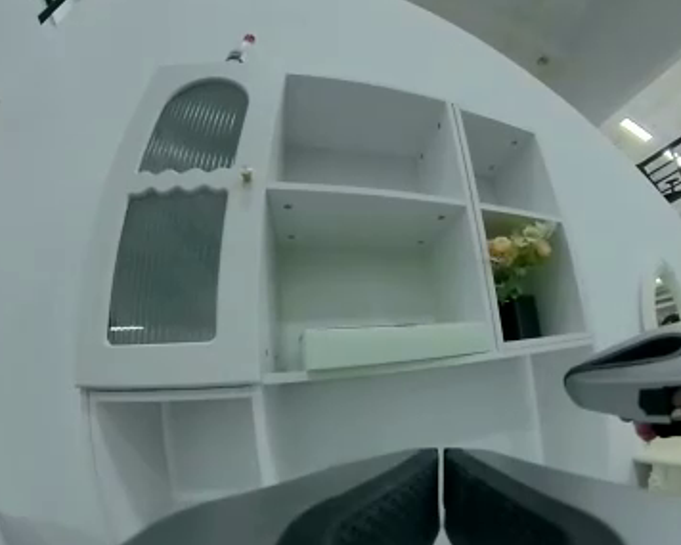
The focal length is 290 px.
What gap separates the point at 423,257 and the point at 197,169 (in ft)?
1.826

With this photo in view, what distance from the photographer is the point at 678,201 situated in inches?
89.20

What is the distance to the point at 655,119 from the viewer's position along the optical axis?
295.5cm

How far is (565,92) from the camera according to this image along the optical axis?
139.48 inches

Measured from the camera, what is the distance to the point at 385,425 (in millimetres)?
617

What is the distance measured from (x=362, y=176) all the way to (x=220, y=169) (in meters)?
0.435

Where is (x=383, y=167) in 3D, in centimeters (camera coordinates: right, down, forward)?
(11.8, -31.8, 85.1)

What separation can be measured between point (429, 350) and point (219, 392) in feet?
1.053

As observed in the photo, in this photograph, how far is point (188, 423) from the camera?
583 mm

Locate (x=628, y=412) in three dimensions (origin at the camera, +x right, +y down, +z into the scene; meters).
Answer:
(0.145, 0.073, 0.090)

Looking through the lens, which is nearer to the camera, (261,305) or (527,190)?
(261,305)

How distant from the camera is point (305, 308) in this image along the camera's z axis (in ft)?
2.277

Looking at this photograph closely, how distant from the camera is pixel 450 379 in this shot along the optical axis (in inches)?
26.16

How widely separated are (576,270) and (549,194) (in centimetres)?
22.8

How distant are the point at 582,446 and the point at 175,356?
882mm

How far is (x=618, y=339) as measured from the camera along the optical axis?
74.6 centimetres

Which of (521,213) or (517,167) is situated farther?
(517,167)

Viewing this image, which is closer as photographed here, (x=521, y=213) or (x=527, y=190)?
(x=521, y=213)

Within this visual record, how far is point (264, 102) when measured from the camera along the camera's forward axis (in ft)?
1.863

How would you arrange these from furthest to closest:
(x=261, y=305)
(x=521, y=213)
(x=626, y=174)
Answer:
(x=626, y=174) → (x=521, y=213) → (x=261, y=305)

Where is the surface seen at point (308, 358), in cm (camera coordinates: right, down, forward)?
(-4.7, 12.0, 40.6)

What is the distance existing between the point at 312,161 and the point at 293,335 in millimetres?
484

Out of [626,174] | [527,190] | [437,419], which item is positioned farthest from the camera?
[626,174]
